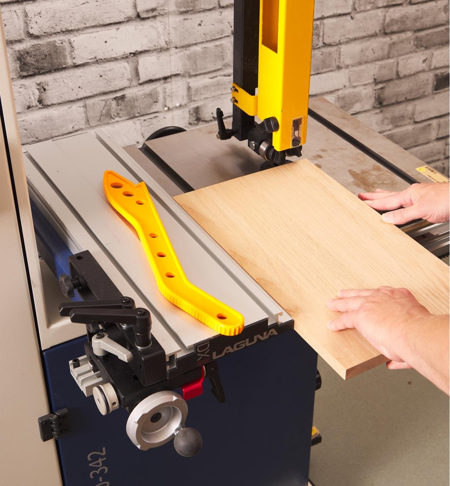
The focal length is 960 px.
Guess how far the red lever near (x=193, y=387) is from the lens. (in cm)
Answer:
Approximately 124.9 centimeters.
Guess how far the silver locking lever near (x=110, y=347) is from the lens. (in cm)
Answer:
Approximately 118.2 centimeters.
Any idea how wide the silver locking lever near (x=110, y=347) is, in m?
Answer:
Approximately 0.023 meters.
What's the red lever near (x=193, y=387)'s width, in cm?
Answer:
Approximately 2.4 centimeters.
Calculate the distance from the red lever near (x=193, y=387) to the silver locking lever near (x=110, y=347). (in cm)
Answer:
Approximately 13.5 centimeters.
